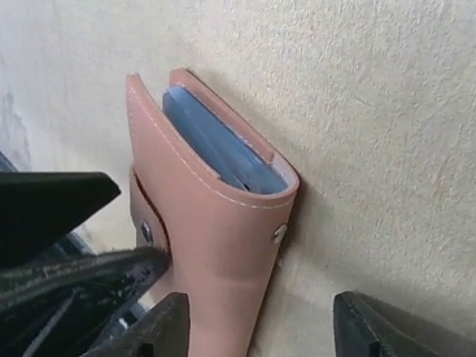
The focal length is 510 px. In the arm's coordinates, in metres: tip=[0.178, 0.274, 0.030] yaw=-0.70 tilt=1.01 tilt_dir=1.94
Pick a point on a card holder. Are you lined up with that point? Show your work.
Card holder: pixel (212, 188)
Spot straight below the gripper: (315, 281)
Offset right in the picture ~ -0.012 m
Offset up in the picture ~ 0.033 m
Picture right, in the arm's axes = (cos(yaw), sin(yaw)) = (cos(-0.70), sin(-0.70)) = (0.765, -0.644)
Picture up, in the arm's axes = (-sin(yaw), cos(yaw)) = (0.644, 0.765)
Move = offset right * picture right + offset up * picture up = -0.012 * (0.765, -0.644) + 0.033 * (0.644, 0.765) = (0.012, 0.033) m
New position = tip + move = (0.178, 0.274) + (0.012, 0.033) = (0.190, 0.307) m
Distance to move = sqrt(0.012**2 + 0.033**2) = 0.035 m
Lined up (within 0.02 m)? 0.035 >= 0.02, so no
